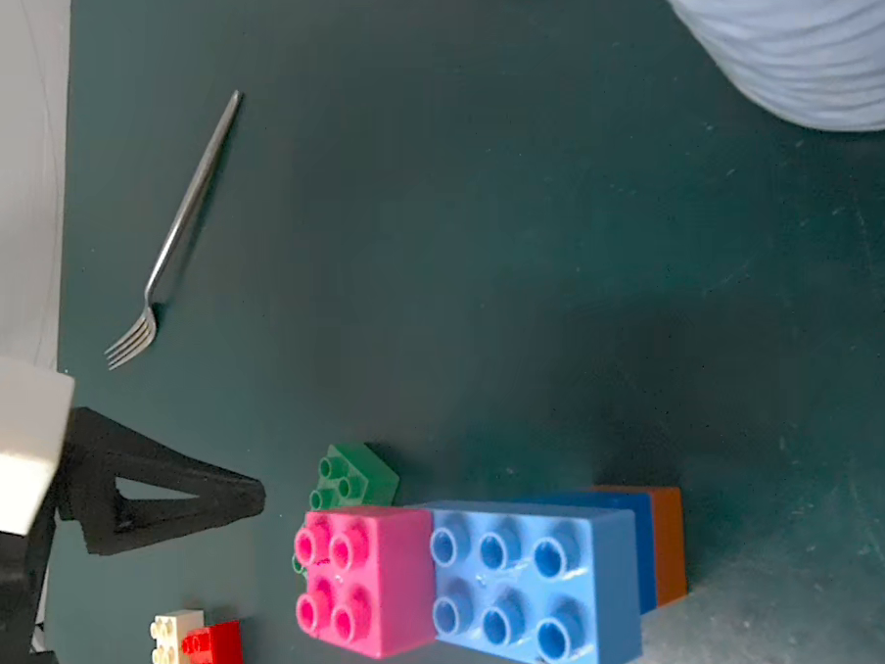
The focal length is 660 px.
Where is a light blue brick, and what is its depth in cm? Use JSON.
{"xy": [543, 565], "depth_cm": 14.8}
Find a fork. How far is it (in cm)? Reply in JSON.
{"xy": [139, 336], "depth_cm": 52.2}
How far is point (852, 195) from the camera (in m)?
0.178
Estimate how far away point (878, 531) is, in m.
0.170
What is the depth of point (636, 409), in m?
0.219
